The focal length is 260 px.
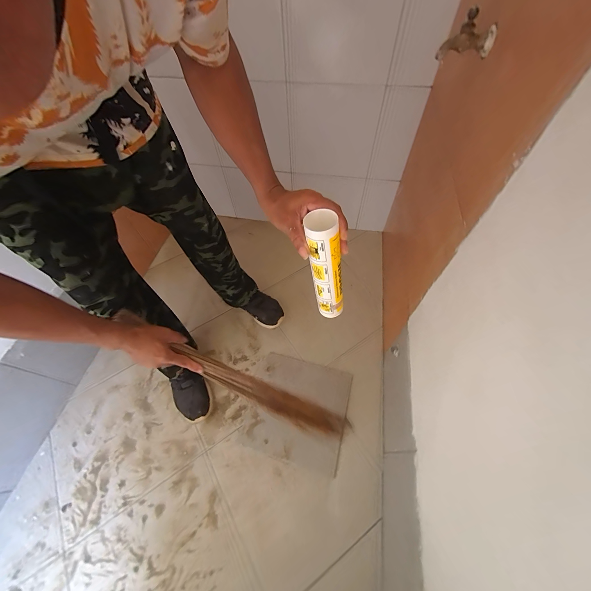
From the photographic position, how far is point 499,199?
0.372 m

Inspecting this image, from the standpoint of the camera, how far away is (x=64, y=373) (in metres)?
0.940

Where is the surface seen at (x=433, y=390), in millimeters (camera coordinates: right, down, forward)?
(269, 186, 505)

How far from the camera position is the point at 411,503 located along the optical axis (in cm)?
71.5

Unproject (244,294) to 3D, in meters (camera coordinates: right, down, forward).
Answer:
(-0.199, -0.006, 0.998)

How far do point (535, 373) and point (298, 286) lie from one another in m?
0.967

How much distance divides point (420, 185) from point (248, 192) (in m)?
0.828

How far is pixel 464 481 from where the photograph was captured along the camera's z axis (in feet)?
1.301

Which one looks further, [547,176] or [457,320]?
[457,320]

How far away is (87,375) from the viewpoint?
1002 mm

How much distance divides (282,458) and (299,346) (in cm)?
37.8

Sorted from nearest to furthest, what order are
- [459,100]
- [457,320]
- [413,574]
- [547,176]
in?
1. [547,176]
2. [457,320]
3. [459,100]
4. [413,574]

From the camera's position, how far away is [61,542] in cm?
74.8

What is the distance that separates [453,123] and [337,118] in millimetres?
715

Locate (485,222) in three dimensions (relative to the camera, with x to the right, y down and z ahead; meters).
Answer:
(0.294, -0.114, 0.401)

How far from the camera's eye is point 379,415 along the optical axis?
862 millimetres

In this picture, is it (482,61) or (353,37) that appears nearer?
(482,61)

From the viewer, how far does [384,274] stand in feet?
3.799

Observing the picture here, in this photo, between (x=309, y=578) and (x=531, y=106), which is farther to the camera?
(x=309, y=578)

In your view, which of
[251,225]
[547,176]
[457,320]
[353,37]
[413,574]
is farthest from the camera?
[251,225]

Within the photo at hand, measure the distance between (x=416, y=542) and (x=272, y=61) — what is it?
145.5 centimetres

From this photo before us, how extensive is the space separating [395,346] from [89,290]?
0.811 metres

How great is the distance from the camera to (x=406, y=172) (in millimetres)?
978
